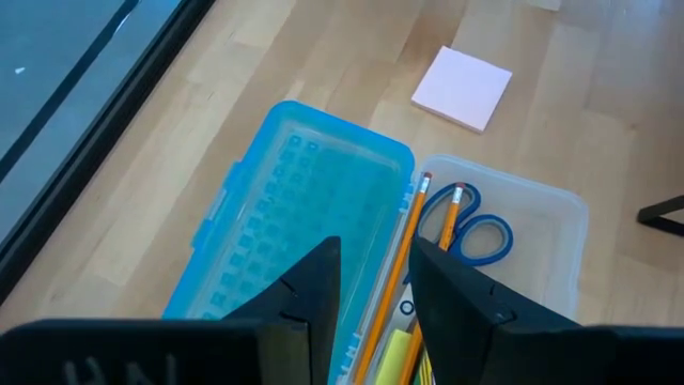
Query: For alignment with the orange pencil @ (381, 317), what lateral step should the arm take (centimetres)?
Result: Measured sideways from the fingers, the position of the orange pencil @ (381, 317) is 1.8 centimeters to the right.
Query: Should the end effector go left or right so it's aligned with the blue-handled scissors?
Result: With respect to the fingers, the blue-handled scissors is located on the right.
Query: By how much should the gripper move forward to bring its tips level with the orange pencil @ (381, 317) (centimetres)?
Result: Along the gripper's pointing direction, the orange pencil @ (381, 317) lies ahead of the fingertips by 12.5 centimeters.
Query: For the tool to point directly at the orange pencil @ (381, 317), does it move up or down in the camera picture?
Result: To line up on the orange pencil @ (381, 317), the camera view shows the gripper should go down.
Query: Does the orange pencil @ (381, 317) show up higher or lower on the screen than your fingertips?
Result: The orange pencil @ (381, 317) is lower in the camera image.
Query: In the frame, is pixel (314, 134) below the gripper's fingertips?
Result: No.
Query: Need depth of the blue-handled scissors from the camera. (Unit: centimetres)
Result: In camera coordinates, the blue-handled scissors has a depth of 29.2 centimeters.
